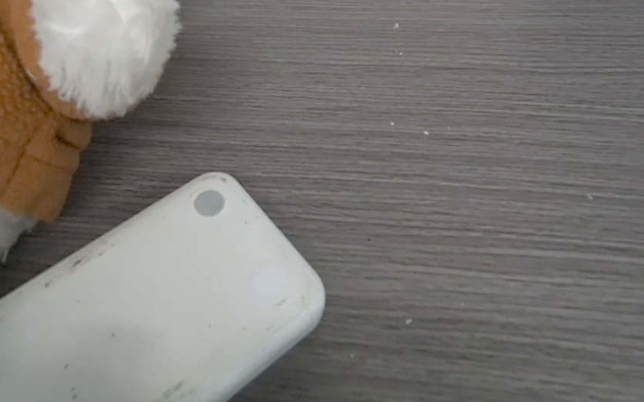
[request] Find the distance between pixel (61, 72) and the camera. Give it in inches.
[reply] 5 in or so.
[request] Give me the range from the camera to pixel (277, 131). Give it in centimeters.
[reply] I'd say 23 cm.
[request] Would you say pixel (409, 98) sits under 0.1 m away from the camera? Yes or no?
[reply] No.
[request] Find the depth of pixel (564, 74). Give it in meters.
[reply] Its depth is about 0.26 m.
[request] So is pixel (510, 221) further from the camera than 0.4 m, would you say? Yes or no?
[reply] No.
